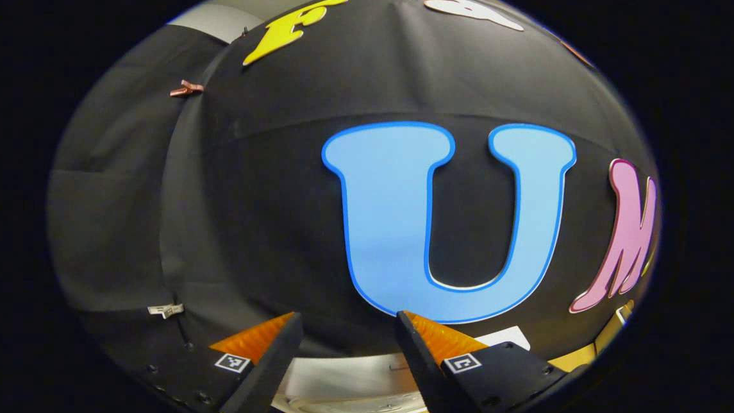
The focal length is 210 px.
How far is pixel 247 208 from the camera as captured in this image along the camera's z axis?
32.5cm

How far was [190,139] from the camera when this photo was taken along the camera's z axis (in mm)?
370

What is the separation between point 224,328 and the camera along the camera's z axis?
0.347 m

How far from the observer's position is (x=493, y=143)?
0.189 metres

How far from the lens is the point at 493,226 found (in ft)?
0.667

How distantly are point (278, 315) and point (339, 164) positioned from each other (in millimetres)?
386

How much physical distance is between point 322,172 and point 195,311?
1.726ft

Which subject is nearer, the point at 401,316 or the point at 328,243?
the point at 401,316

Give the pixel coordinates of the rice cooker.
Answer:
[351,395]

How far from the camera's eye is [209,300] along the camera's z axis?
0.350 m

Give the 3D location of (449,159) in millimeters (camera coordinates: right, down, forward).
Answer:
(92, -60, 209)

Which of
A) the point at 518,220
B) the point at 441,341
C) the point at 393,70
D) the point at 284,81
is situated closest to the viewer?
the point at 441,341

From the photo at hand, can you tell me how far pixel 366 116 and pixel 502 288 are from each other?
305 mm

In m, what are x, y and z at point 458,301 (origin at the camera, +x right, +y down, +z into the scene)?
(0.125, 0.140, 0.226)

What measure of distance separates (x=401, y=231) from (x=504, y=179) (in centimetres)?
14.2

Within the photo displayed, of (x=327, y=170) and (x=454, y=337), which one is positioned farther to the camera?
(x=327, y=170)

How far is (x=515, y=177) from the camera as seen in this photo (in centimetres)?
18.6

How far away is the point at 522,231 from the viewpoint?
0.189 m
